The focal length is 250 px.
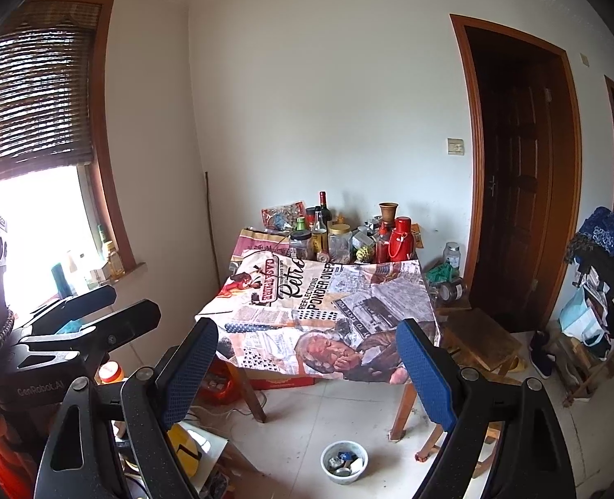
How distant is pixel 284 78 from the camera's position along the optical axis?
1.105 m

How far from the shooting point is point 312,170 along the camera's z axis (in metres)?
1.274

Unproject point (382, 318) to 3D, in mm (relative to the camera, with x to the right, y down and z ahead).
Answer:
(221, 202, 696)

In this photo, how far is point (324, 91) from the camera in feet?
3.577

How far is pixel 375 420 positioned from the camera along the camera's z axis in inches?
39.87

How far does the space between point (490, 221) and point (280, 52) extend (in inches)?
83.16

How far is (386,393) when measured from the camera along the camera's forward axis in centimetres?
116.5

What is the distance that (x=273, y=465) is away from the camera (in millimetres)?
828

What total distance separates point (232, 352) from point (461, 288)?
1.084 meters

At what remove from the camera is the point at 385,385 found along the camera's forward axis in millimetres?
1215

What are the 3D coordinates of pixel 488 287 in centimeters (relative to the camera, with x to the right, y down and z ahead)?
(170.4, 34.4, 191.1)

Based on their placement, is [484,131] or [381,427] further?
[484,131]

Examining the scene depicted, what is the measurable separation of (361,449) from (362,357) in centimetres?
48.7

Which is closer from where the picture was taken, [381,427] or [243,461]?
[243,461]

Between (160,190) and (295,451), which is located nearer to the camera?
(295,451)

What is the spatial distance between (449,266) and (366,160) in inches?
26.50

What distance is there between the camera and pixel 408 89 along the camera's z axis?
979 millimetres
